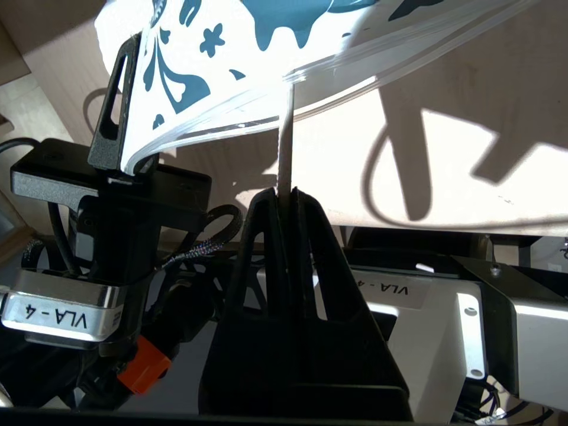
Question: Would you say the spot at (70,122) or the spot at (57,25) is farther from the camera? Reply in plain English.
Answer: That would be the spot at (70,122).

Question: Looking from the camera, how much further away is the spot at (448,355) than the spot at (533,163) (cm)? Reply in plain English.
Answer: 18.8 cm, approximately.

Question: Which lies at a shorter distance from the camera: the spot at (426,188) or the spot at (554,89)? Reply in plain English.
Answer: Closer: the spot at (554,89)

